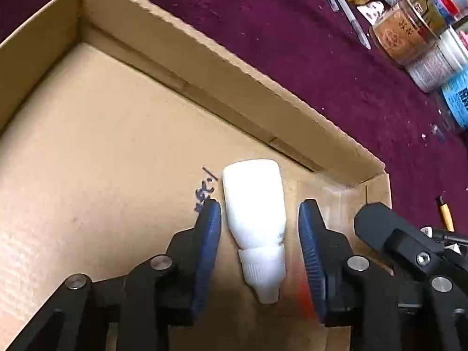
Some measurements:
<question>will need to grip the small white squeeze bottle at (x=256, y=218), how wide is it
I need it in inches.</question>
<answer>0.9 inches</answer>
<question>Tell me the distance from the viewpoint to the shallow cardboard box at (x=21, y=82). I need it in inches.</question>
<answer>3.4 inches</answer>
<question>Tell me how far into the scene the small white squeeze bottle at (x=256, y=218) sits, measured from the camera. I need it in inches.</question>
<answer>4.5 inches</answer>
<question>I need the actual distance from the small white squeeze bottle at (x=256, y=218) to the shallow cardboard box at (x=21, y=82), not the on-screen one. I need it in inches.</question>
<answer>4.4 inches</answer>
